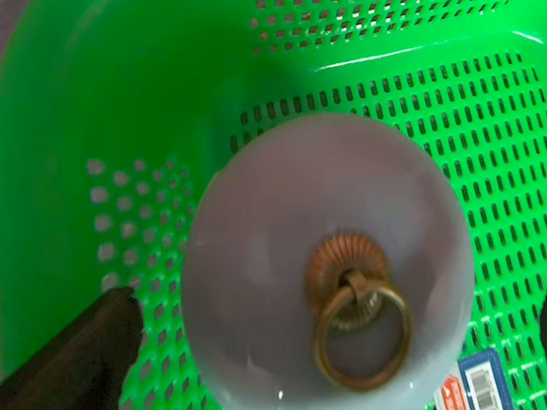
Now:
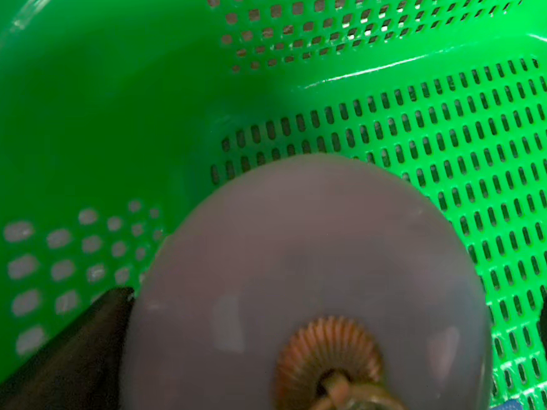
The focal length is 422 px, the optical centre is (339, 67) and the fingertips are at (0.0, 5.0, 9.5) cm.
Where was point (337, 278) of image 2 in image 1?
[353, 204]
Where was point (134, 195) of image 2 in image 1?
[172, 152]
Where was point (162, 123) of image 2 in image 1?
[194, 94]
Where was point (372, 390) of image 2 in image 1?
[383, 284]
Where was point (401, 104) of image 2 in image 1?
[400, 88]
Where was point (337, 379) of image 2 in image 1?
[356, 274]
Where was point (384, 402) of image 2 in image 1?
[391, 294]
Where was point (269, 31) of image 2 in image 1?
[290, 17]
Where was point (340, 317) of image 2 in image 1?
[357, 232]
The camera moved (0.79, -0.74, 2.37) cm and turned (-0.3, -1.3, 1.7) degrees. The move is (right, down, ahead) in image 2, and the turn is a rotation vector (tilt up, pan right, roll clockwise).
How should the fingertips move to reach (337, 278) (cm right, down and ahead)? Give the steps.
Match in image 1: (353, 204)
Lens distortion: small
Corrected for the turn = (353, 204) rotated by (0.3, 1.3, -1.7) degrees = (367, 201)
Disparity in y = 201 - 278 = -77 px
Pixels from centre = 201 - 67 = 134 px
Depth = (focal length × move down - pixels from centre × move ahead) / disparity = (422 × (-0.74) - 134 × 2.37) / (-77) = (-312.28 - 317.58) / (-77) = -629.86 / (-77) = 8.2 cm
Right of the camera ≈ 0.0 cm
Down from the camera ≈ 3.8 cm
From the fingertips = (right, down, depth) - fingertips = (0.0, 3.8, 8.2) - (0.0, 5.0, 9.5) = (0.0, -1.2, -1.3) cm
Between the fingers? maybe
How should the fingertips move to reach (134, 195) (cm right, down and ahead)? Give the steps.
Match in image 1: (172, 152)
Lens distortion: small
Corrected for the turn = (172, 152) rotated by (0.3, 1.3, -1.7) degrees = (186, 154)
Disparity in x = 186 - 134 = 52 px
Pixels from centre = 186 - 339 = -153 px
Depth = (focal length × move right - pixels from centre × move ahead) / disparity = (422 × 0.79 - (-153) × 2.37) / 52 = (333.38 - (-362.61)) / 52 = 695.99 / 52 = 13.4 cm
Right of the camera ≈ -6.5 cm
Down from the camera ≈ 3.8 cm
From the fingertips = (right, down, depth) - fingertips = (-6.5, 3.8, 13.4) - (0.0, 5.0, 9.5) = (-6.5, -1.2, 3.9) cm
Between the fingers? no
